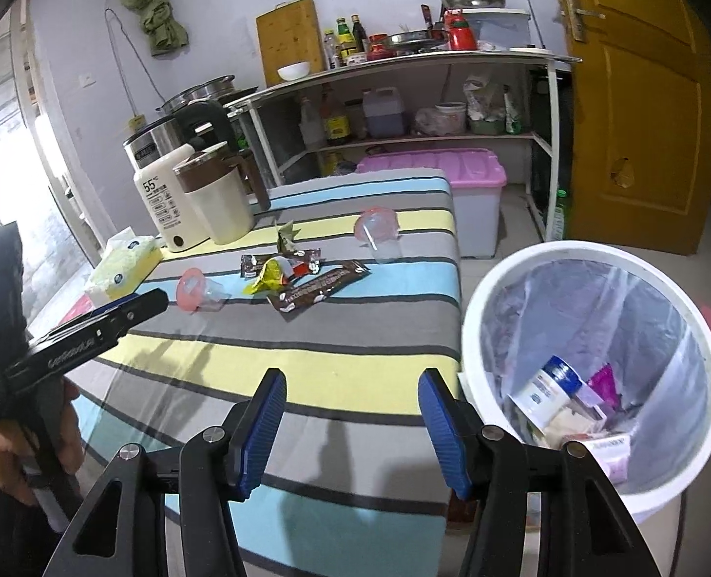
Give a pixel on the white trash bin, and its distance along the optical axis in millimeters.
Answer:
[479, 290], 217 millimeters

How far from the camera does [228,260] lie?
1.198 feet

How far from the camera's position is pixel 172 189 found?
1.239 ft

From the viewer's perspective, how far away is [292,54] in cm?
102.9

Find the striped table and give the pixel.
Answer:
(303,359)

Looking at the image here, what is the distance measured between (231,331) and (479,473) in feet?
0.801

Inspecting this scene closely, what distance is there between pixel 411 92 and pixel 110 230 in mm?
1506

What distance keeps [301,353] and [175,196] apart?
13.64 inches

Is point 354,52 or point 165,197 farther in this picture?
point 354,52

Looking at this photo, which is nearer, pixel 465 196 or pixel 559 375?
pixel 559 375

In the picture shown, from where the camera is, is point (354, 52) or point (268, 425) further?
point (354, 52)

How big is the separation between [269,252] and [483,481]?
334 millimetres

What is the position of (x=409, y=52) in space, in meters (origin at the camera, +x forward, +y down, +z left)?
(0.743, -0.775, -0.178)

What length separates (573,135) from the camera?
744 millimetres

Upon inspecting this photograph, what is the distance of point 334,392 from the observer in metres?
0.188

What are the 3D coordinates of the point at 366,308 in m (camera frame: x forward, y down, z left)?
(0.240, 0.016, -0.009)

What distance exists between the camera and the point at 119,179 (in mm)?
1028

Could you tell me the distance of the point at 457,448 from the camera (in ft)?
0.232

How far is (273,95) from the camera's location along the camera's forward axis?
0.889 metres
